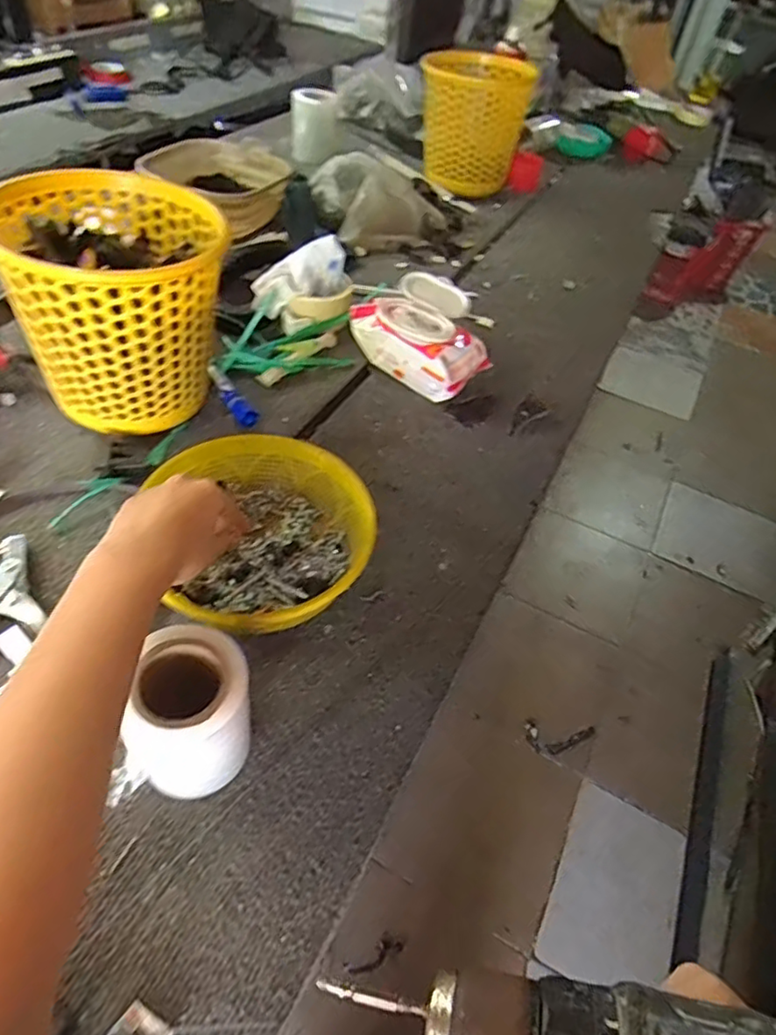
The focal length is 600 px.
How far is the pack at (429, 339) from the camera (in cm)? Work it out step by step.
Edge pixels: (353, 305), (466, 386)
True span ≈ 17.4 cm
Span in pixels = √((466 - 353)² + (386 - 305)²) = 139 px
Depth = focal length · true span / span in pixels = 600 · 17.4 / 139 = 75.1 cm
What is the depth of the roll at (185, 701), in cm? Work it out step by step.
Edge pixels: (186, 623), (186, 801)
True span ≈ 11.5 cm
Span in pixels = 801 - 623 = 178 px
Depth = focal length · true span / span in pixels = 600 · 11.5 / 178 = 38.8 cm
